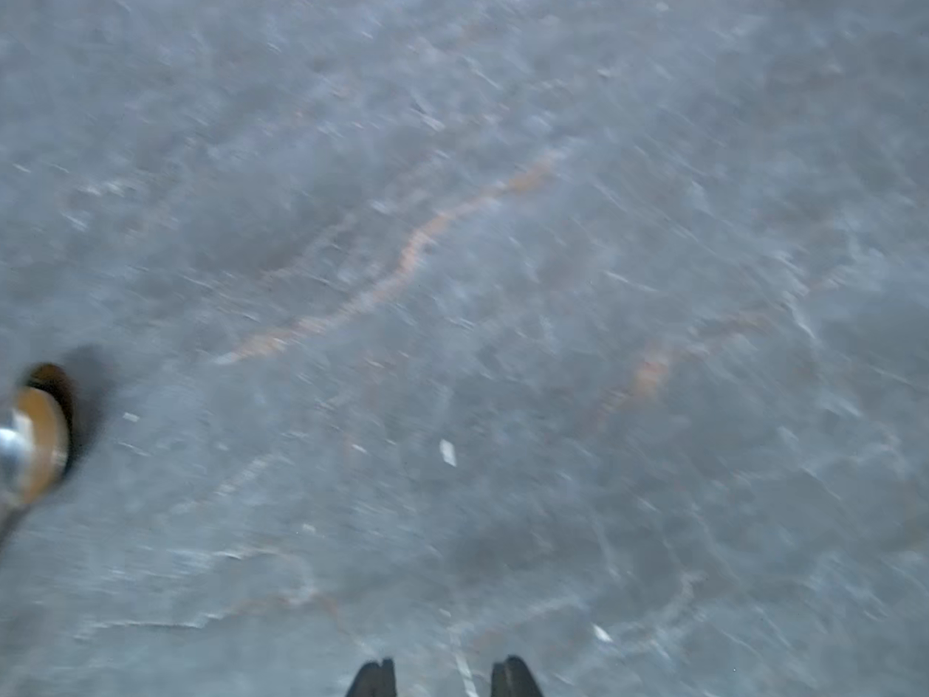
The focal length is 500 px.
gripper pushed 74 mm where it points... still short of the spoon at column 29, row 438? yes
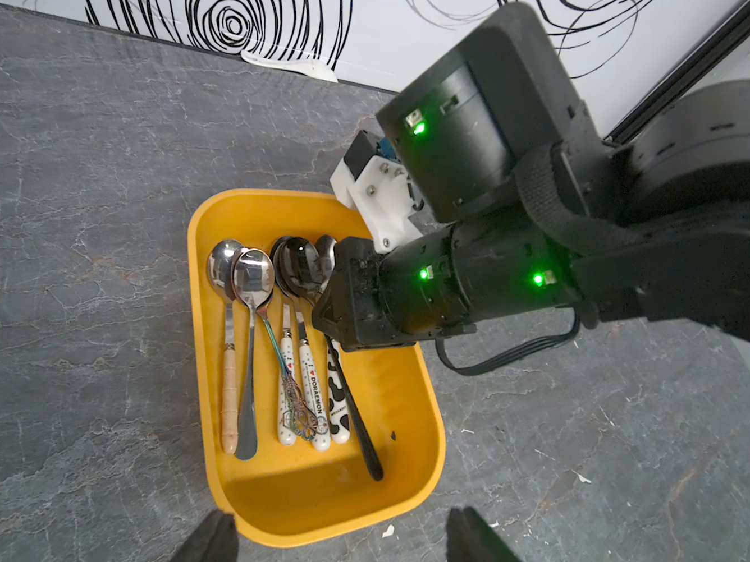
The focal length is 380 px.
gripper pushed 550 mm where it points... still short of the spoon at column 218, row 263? no
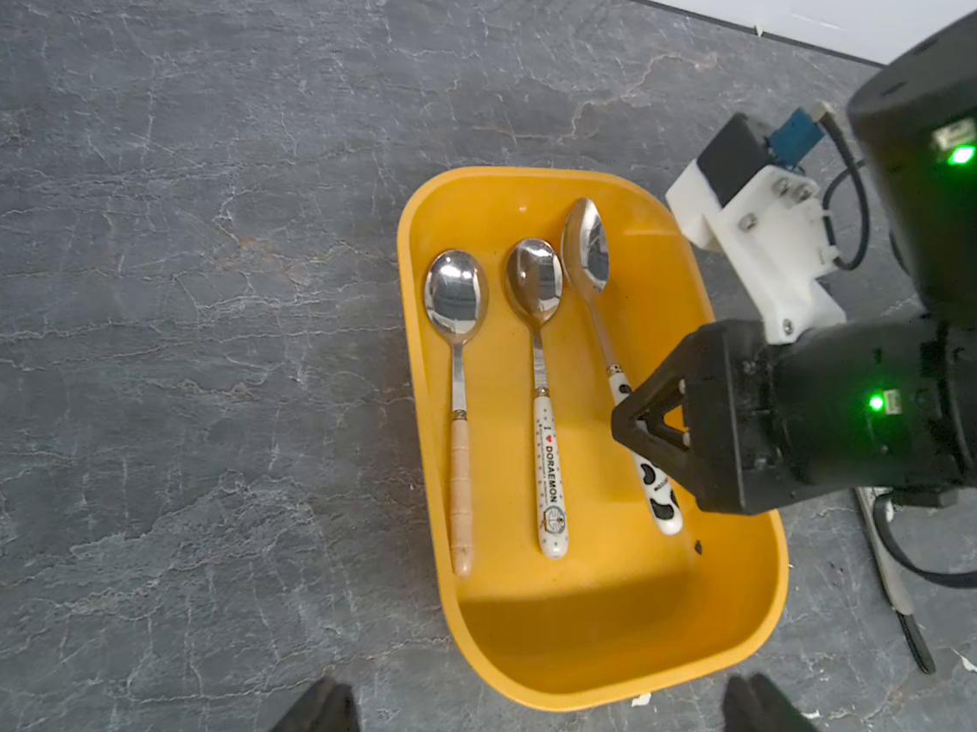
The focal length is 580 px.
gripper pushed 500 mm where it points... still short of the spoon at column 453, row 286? no
